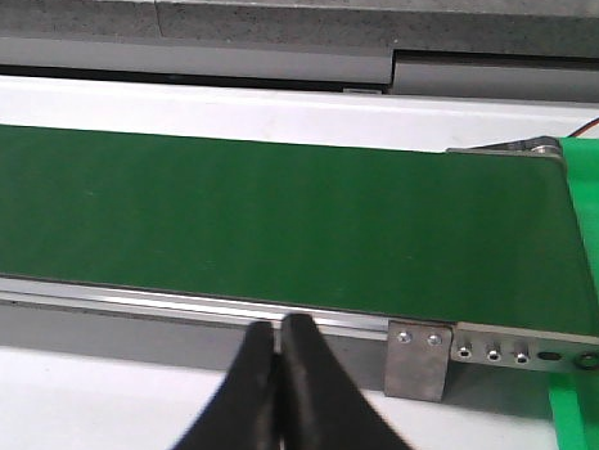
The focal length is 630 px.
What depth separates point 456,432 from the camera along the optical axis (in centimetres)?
37.7

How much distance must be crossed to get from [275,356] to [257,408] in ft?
0.048

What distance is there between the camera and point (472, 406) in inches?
15.28

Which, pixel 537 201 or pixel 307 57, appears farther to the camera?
pixel 307 57

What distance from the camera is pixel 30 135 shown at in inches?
18.67

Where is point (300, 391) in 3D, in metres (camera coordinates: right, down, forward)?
(0.000, 0.022, 0.087)

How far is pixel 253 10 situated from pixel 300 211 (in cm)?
26.1

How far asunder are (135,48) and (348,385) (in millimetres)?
613

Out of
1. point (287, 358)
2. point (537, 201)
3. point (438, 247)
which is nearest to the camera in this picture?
point (287, 358)

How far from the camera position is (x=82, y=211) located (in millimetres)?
411

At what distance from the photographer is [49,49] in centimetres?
64.3

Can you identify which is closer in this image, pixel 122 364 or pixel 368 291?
pixel 368 291

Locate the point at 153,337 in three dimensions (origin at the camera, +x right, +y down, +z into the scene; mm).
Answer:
(-98, 76, 428)

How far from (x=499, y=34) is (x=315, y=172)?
25.0 cm

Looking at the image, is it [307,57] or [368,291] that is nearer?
[368,291]

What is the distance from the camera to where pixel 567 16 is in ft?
1.796

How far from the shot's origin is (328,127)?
0.601 m

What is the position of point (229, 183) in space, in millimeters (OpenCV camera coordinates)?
(-48, -29, 429)

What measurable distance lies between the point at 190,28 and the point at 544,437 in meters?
0.454

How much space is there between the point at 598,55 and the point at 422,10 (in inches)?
6.27

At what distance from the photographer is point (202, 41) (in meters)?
0.616

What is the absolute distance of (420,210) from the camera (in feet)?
1.333

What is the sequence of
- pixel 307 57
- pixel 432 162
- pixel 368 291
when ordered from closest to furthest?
pixel 368 291, pixel 432 162, pixel 307 57
